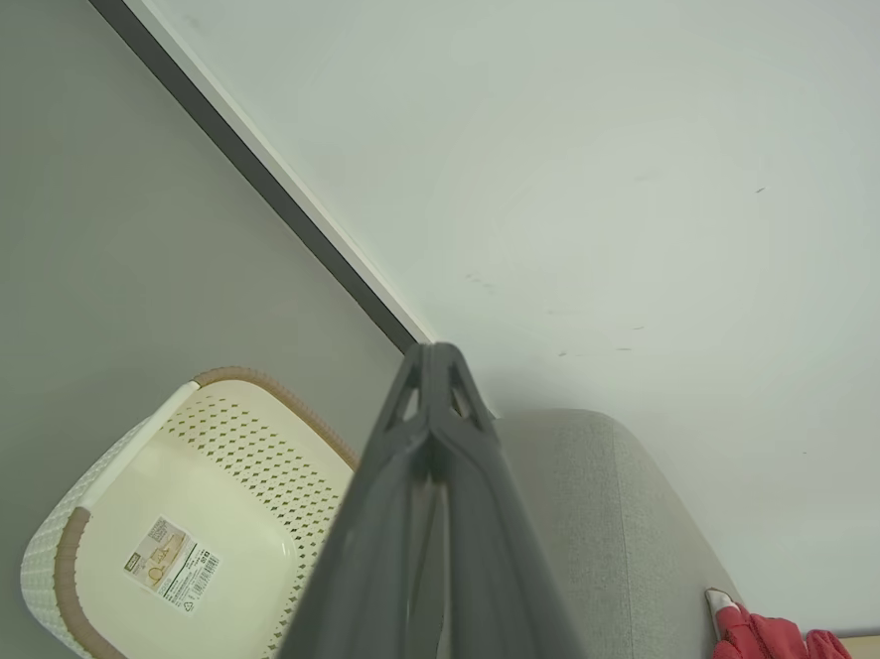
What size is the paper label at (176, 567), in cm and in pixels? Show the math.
True size ~ 8.4 cm
Opposite edges: (140, 542), (207, 588)
Apparent size = sqrt((207 - 140)**2 + (588 - 542)**2) = 81 px
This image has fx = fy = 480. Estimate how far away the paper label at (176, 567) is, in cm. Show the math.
Depth = focal length * true size / apparent size = 480 * 8.4 / 81 = 49.8 cm
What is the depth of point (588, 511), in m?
0.60
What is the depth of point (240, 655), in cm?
48.5
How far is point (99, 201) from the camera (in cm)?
52.1
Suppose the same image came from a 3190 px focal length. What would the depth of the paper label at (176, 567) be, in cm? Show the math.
Depth = focal length * true size / apparent size = 3190 * 8.4 / 81 = 330.8 cm
